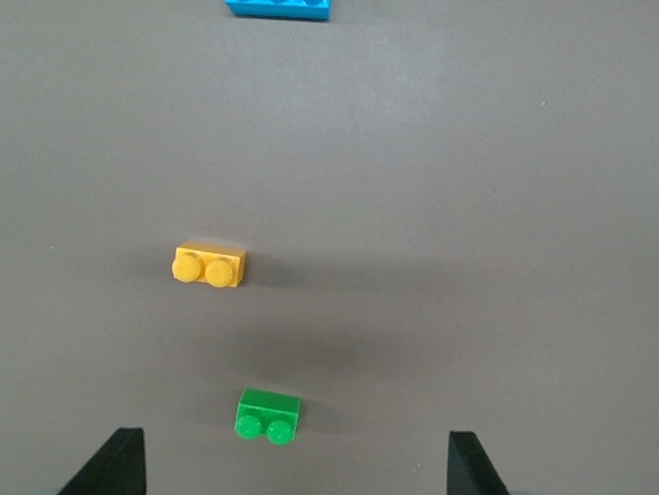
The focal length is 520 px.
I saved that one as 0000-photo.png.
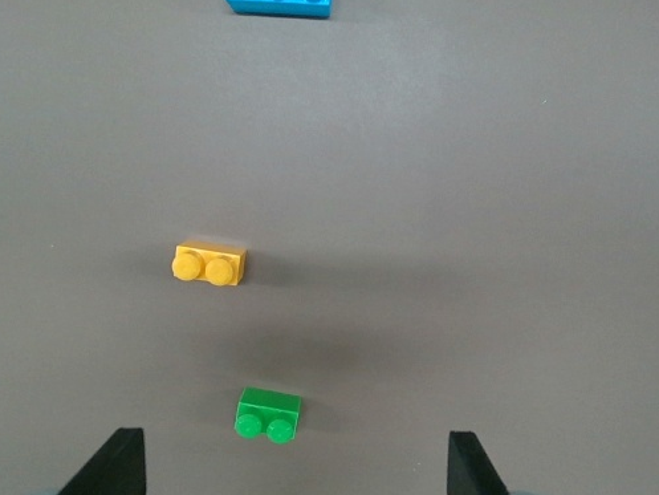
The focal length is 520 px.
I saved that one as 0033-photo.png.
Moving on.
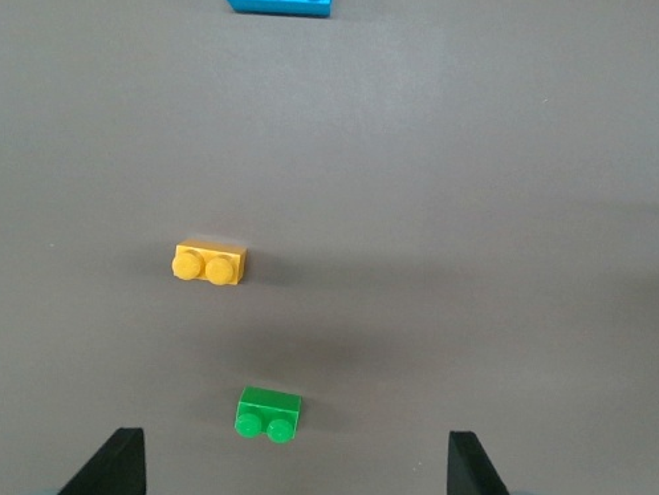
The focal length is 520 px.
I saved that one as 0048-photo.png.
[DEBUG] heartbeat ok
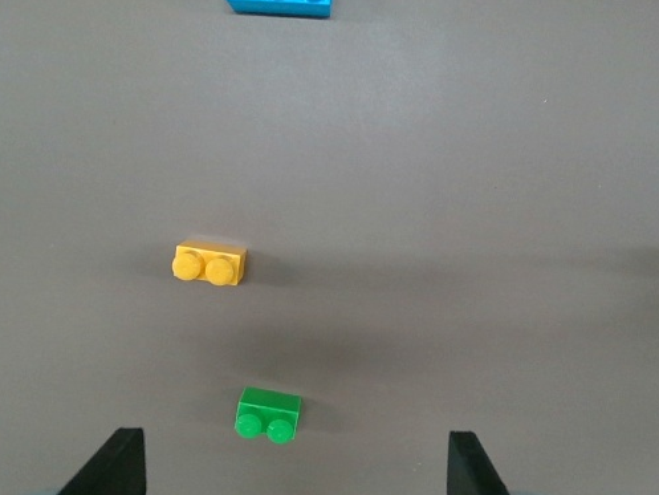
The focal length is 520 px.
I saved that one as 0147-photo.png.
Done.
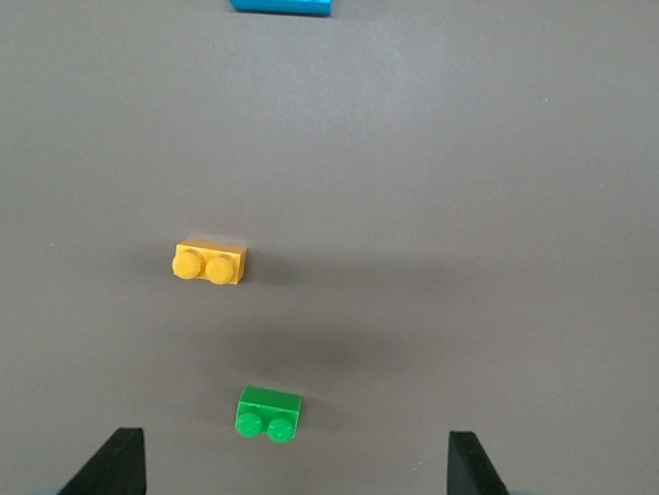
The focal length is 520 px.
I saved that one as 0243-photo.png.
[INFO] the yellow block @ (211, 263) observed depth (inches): 19.0
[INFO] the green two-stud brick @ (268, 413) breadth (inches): 2.5
